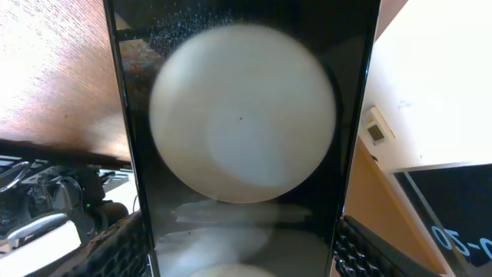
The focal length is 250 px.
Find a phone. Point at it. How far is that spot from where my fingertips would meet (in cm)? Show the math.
Where the fingertips would meet: pixel (244, 227), depth ≈ 9.5 cm
Phone: pixel (241, 71), depth ≈ 7.1 cm
Forward = object depth − fingertip depth = 7.1 − 9.5 = -2.4 cm
Right of the fingertips ≈ 0.0 cm
Down from the fingertips ≈ -5.3 cm
Straight-line distance = √(forward² + right² + down²) = √((-2.4)² + 0.0² + (-5.3)²) = 5.8 cm
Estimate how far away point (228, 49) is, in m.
0.069
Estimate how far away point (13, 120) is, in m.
0.304
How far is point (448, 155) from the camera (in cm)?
61.3
